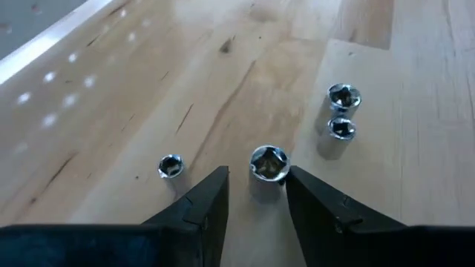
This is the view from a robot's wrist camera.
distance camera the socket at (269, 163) around 10.1 cm
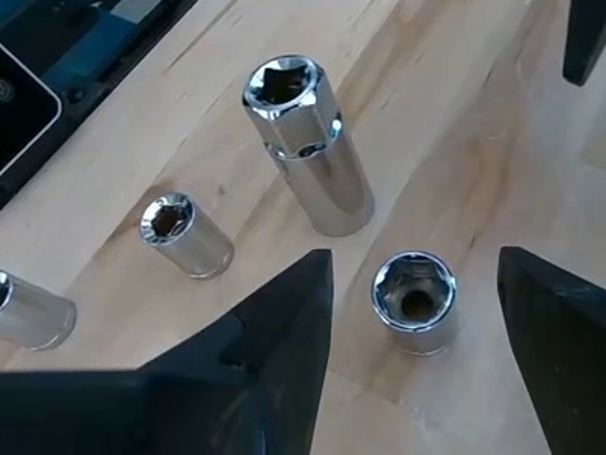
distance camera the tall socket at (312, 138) around 11.7 cm
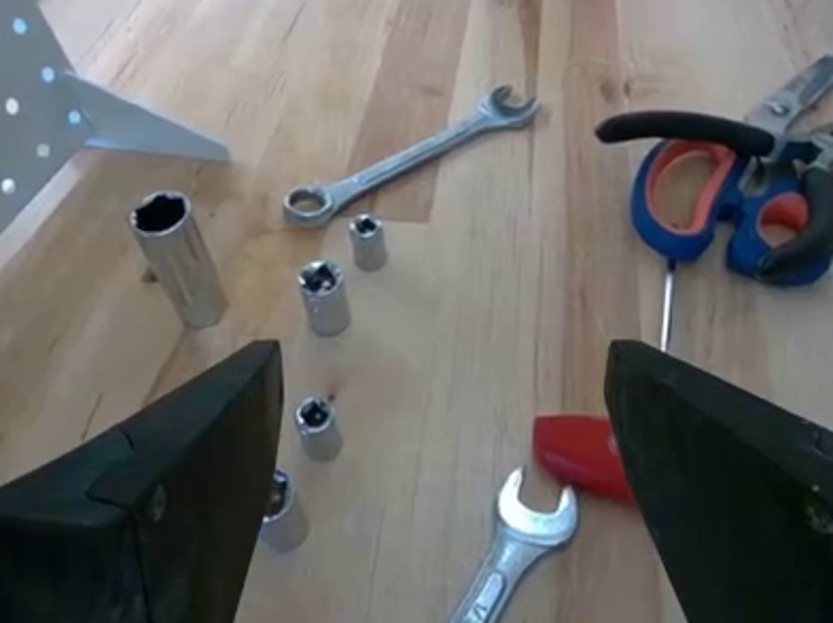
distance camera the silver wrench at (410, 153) around 32.6 cm
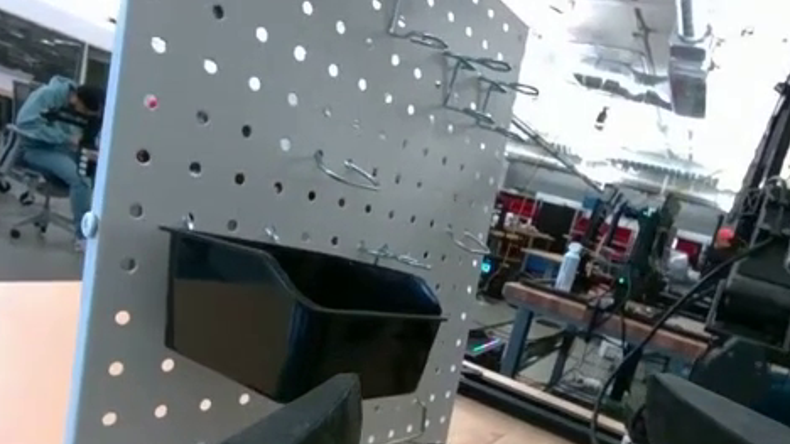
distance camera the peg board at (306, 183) around 33.4 cm
